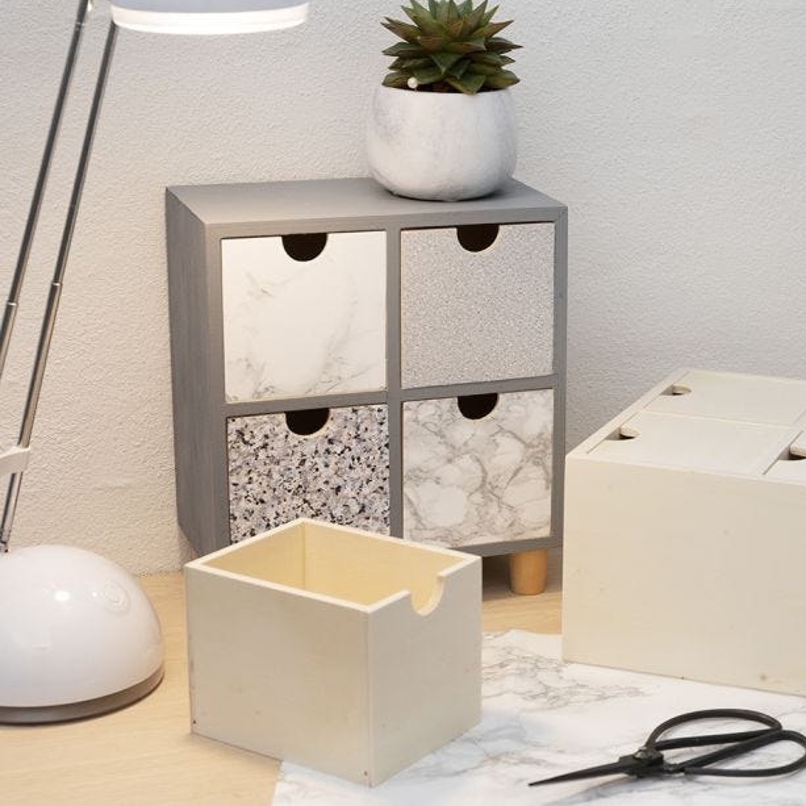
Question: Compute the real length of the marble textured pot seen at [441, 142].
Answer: 0.09 m, roughly.

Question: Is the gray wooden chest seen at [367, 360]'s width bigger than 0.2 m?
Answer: Yes

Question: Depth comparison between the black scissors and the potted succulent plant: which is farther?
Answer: The potted succulent plant, I'd say.

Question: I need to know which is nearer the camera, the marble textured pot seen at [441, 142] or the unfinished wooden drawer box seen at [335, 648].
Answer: Should be the unfinished wooden drawer box.

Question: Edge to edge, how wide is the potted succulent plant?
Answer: About 0.08 m.

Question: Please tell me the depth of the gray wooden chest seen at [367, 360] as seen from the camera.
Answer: Depth: 1.51 m.

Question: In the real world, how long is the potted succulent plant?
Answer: I'd guess 0.12 m.

